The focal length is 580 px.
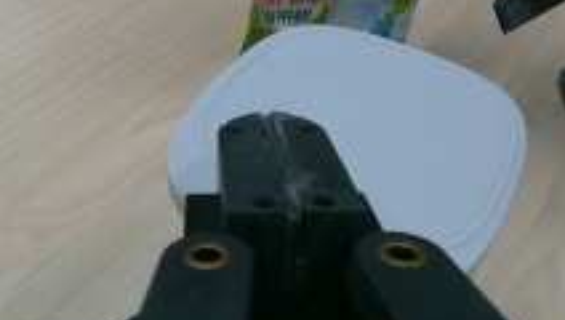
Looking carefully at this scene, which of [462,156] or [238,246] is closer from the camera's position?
[238,246]

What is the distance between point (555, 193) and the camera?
0.299m

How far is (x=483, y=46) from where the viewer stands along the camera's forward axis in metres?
0.394

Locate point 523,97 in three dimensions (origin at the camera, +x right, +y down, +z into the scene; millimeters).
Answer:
(141, -38, 356)

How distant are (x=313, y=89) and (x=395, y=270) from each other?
0.069 metres

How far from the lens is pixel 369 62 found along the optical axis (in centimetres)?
14.0

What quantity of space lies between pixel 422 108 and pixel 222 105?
1.70 inches

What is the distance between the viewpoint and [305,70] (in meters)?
0.138

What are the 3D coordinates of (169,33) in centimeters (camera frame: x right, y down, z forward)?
(-7.4, -8.2, 36.5)

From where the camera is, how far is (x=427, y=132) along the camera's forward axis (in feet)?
0.388

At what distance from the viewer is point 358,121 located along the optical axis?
0.397 feet

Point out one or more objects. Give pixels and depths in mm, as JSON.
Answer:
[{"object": "white lid", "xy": [374, 132], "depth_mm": 118}]

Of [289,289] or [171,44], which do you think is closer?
[289,289]

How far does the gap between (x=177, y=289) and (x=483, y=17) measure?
0.410 meters

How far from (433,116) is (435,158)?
0.048ft

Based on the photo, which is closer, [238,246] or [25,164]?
[238,246]

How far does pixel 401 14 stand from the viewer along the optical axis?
27.9cm

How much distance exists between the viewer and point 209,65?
0.346 meters
